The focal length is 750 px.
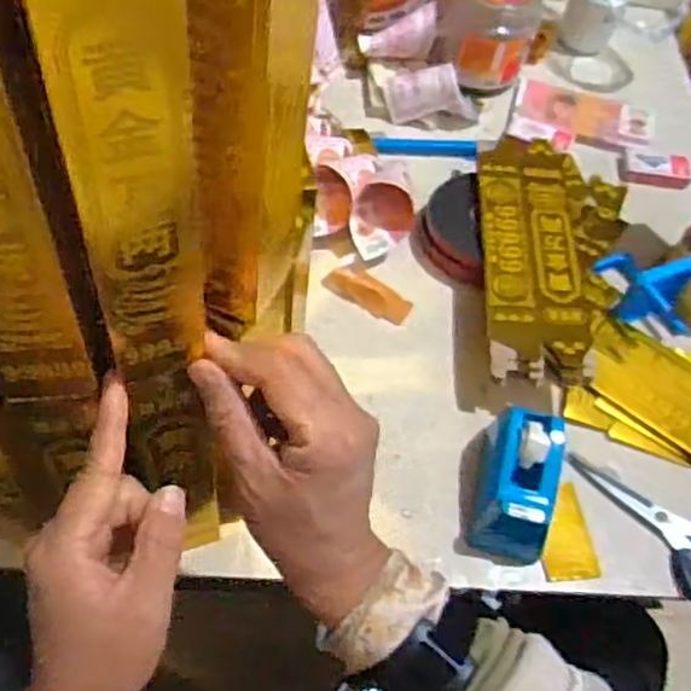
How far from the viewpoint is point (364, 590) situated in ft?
1.195

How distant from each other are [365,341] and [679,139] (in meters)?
0.469

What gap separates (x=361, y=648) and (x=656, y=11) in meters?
0.832

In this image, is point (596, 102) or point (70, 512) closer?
point (70, 512)

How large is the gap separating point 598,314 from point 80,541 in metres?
0.515

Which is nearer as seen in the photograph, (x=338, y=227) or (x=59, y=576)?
(x=59, y=576)

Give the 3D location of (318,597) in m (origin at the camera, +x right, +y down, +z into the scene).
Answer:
(-0.015, 0.128, 0.365)

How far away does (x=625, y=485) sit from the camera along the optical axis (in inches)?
24.24

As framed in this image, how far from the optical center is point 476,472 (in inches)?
23.41

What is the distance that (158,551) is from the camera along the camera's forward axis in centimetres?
33.2

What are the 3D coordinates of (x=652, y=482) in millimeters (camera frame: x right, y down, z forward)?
(248, 117, 627)

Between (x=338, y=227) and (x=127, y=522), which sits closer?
(x=127, y=522)

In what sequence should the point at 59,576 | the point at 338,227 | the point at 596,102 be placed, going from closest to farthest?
the point at 59,576 < the point at 338,227 < the point at 596,102

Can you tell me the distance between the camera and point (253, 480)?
0.352 metres

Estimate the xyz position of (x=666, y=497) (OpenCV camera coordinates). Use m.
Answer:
(0.259, 0.129, 0.625)

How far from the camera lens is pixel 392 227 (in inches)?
28.66

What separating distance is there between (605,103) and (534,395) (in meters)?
0.405

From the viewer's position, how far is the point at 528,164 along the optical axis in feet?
2.516

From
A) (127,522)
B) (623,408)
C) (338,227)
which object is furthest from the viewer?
(338,227)

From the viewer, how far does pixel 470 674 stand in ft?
1.191

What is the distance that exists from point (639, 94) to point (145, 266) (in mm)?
806

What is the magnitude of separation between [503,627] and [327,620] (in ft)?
0.307

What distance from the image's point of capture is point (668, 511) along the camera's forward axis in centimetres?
60.5
